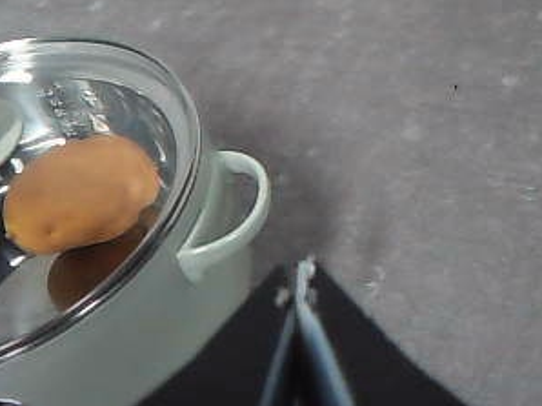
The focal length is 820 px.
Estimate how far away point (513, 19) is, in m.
0.660
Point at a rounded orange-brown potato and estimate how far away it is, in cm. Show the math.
Pixel: (88, 188)
Edge pixels: (4, 210), (157, 175)
Span in pixels = sqrt((157 - 4)^2 + (210 - 175)^2) = 157 px
True span ≈ 8.8 cm
Depth = focal length * true span / span in pixels = 820 * 8.8 / 157 = 46.0 cm
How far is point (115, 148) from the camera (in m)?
0.489
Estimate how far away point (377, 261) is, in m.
0.516
